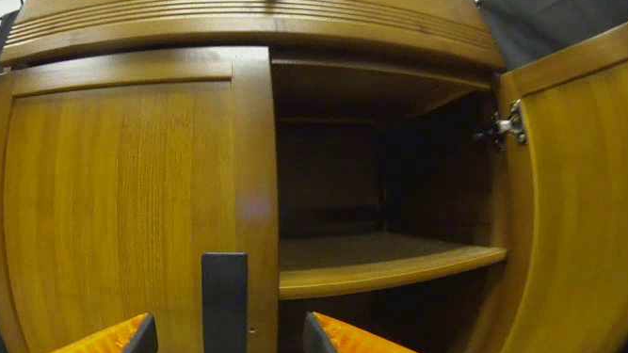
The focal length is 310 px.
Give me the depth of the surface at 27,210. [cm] ~16.7cm.
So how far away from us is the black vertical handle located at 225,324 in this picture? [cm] ~17.2cm.
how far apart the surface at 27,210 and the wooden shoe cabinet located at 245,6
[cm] ~28.8cm.
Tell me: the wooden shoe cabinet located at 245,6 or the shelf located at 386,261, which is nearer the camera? The wooden shoe cabinet.
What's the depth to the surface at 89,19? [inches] ~7.4in.
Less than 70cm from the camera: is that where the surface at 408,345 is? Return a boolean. True
